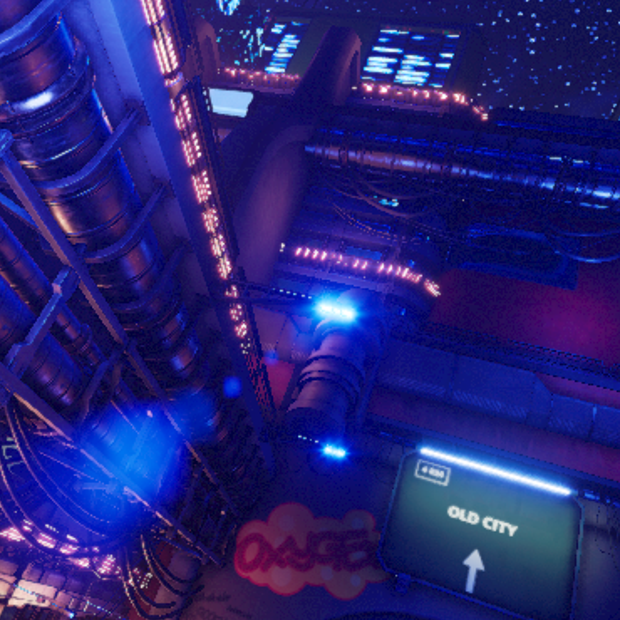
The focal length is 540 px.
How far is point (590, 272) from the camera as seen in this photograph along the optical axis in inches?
1738

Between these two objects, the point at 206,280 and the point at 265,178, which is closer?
the point at 206,280

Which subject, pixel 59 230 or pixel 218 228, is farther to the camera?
pixel 218 228

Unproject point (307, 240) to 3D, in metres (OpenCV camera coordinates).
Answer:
(-0.48, -5.72, 46.97)

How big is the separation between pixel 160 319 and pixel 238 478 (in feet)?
36.3

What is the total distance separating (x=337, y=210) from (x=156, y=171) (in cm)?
3937

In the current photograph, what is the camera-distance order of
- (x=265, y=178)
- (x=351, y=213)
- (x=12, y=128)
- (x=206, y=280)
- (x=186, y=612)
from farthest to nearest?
(x=351, y=213), (x=265, y=178), (x=186, y=612), (x=206, y=280), (x=12, y=128)

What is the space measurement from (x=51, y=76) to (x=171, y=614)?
778 inches

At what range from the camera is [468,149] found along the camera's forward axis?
43467 mm

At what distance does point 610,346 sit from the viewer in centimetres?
4042

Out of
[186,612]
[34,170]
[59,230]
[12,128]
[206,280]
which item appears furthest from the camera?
[186,612]

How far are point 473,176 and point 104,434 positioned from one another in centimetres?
3856

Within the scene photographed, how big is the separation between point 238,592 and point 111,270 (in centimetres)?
1815

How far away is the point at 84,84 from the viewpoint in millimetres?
7402

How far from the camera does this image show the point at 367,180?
49426 millimetres

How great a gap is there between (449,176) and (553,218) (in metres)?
10.1

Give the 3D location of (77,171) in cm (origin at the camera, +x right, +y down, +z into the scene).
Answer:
(-337, -197, 768)

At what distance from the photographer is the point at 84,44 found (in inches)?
310

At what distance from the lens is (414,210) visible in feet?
155

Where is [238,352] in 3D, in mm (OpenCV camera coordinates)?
(-2120, 1276, 15340)

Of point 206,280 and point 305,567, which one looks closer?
point 206,280

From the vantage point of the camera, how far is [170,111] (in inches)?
357

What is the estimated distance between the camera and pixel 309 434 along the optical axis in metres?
23.6
